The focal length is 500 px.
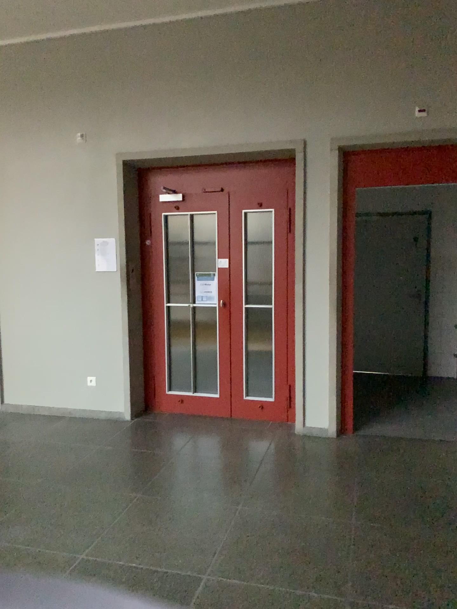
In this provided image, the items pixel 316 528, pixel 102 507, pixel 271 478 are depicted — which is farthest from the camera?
pixel 271 478

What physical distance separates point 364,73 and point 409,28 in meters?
0.44

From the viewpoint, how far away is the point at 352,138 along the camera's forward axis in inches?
158

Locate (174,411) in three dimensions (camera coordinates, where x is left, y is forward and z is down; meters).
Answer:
(0.52, 4.87, 1.10)

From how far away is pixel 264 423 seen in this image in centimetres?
458

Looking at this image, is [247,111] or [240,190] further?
[240,190]

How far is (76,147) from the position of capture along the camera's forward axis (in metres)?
4.71

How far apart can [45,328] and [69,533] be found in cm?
252

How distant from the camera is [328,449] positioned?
395cm

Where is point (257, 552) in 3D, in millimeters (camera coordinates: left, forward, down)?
(-153, 2607, 1314)

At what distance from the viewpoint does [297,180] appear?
13.7 ft

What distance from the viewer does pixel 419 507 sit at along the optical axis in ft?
9.98

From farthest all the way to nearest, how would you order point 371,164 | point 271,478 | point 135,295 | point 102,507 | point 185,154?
point 135,295 → point 185,154 → point 371,164 → point 271,478 → point 102,507

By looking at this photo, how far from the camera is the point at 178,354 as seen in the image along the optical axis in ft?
16.3

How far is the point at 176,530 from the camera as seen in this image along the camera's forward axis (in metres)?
2.82

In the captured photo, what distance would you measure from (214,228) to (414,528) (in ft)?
9.59

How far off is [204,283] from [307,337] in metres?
1.14

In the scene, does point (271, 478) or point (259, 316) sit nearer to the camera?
point (271, 478)

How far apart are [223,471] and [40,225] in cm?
291

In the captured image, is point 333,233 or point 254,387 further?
point 254,387

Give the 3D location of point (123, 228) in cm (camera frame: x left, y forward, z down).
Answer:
(96, 466, -64)

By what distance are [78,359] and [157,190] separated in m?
1.79

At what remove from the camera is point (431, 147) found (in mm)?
3947
